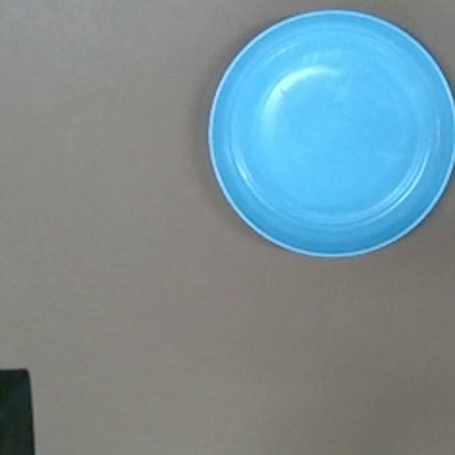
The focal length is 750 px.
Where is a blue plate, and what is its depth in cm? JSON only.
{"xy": [334, 130], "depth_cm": 61.9}
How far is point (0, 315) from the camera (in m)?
0.645
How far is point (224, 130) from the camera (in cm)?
60.8
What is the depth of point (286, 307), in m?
0.644
